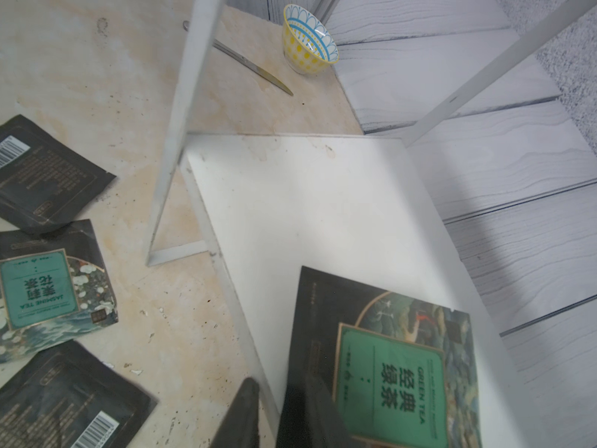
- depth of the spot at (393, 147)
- 21.5 centimetres.
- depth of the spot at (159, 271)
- 22.4 centimetres.
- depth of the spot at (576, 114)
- 36.7 centimetres.
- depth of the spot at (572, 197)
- 37.3 centimetres.
